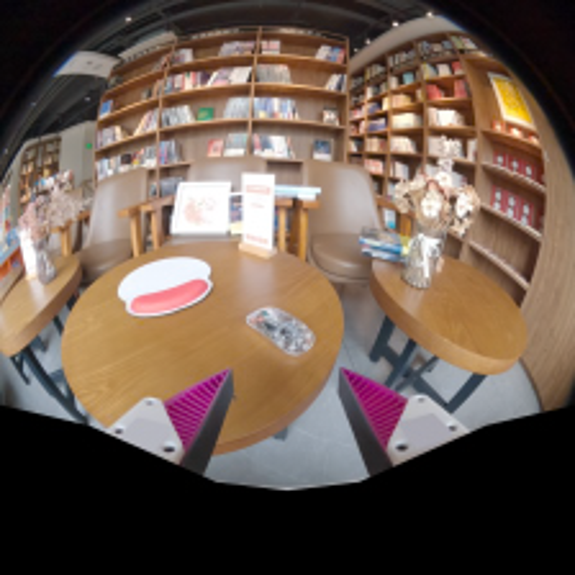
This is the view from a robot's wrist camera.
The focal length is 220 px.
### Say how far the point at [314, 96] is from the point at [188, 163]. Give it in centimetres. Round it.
142

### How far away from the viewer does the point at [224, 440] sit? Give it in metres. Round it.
0.20

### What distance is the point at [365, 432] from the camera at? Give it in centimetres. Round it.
9

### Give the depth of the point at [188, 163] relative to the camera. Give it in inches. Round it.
68

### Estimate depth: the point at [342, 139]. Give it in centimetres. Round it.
180

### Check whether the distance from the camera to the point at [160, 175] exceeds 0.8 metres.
yep

